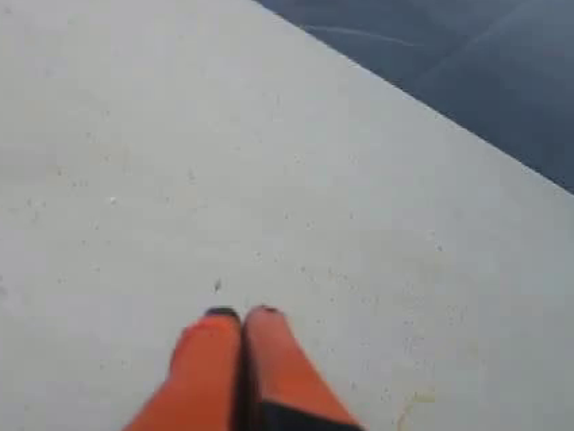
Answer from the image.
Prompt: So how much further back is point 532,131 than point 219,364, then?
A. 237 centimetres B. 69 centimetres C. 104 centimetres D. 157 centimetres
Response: B

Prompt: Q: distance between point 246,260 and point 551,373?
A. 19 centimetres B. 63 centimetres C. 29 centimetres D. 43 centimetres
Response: C

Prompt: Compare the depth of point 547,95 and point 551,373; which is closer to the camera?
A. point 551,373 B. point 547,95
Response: A

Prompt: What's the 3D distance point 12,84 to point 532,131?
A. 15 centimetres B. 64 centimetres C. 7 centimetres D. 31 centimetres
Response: B

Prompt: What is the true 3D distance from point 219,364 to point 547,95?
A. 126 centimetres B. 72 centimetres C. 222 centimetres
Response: B

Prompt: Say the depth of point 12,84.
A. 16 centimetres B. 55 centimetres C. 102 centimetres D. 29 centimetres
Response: D

